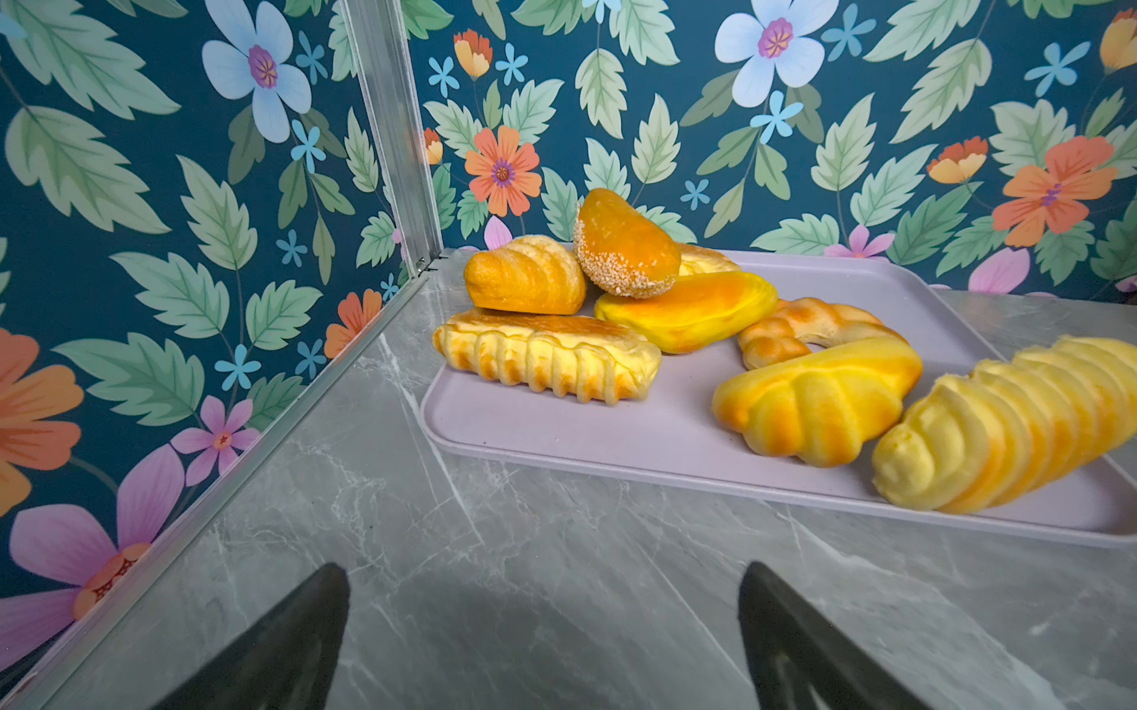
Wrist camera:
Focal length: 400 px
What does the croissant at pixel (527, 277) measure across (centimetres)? 5.9 cm.
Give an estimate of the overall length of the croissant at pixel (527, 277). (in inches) 3.3 in.
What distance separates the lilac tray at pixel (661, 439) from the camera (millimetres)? 246 mm.
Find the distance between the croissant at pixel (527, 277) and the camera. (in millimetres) 277 mm.
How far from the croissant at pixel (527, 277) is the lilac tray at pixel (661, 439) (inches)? 5.3 in.
